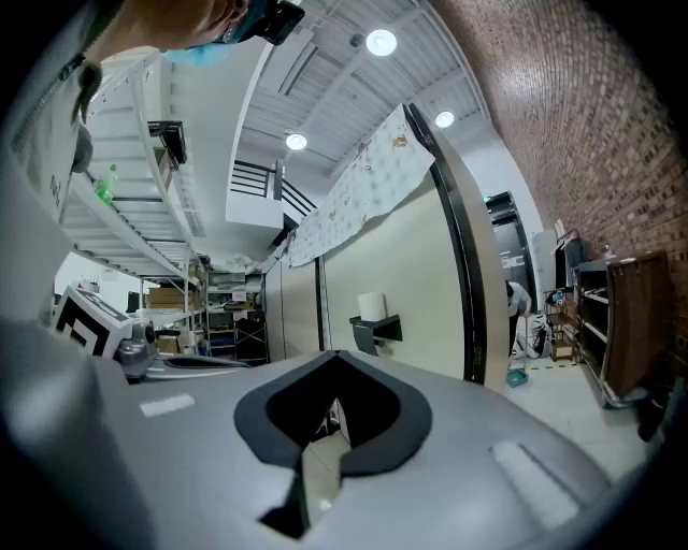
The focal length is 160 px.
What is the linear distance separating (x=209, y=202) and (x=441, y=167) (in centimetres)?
269.1

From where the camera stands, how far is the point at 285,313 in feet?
5.41

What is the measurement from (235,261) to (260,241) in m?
0.65

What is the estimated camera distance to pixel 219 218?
7.218 ft

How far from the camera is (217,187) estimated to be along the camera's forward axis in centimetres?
158.2

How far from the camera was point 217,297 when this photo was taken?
9.038ft

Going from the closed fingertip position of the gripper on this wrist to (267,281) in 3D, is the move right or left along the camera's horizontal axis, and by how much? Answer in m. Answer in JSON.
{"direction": "left", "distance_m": 1.131}

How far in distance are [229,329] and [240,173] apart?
3137 millimetres

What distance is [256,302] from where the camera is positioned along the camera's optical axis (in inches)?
122.46

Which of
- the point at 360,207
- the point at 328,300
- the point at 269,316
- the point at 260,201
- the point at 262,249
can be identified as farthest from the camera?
the point at 262,249

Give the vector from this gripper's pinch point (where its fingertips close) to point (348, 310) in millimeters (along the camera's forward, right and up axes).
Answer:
(726, 44, -152)

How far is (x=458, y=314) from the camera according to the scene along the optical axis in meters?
0.35

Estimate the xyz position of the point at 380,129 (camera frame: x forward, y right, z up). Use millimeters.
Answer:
(560, 165, 617)

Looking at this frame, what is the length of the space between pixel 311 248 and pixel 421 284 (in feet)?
2.89

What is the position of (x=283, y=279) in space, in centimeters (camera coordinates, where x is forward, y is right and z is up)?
(172.3, -64.3, -8.9)

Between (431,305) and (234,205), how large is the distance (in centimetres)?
304.0

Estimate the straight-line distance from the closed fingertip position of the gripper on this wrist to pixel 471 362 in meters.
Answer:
0.42

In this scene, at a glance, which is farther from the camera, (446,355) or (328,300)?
(328,300)

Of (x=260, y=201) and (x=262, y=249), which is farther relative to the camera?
(x=262, y=249)

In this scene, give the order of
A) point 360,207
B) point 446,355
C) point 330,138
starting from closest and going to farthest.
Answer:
point 446,355
point 360,207
point 330,138

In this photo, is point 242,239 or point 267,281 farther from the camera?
point 242,239

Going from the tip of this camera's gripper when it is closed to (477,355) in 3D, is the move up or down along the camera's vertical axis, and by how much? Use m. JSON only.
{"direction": "down", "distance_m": 0.151}

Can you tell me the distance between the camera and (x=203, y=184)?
1.47 m

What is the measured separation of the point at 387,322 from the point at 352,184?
67.0cm

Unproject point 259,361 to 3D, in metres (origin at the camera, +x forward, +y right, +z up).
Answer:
(2.203, -1.290, -1.412)

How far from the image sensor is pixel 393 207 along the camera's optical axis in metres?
0.53

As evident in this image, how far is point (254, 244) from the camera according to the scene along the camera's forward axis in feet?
10.41
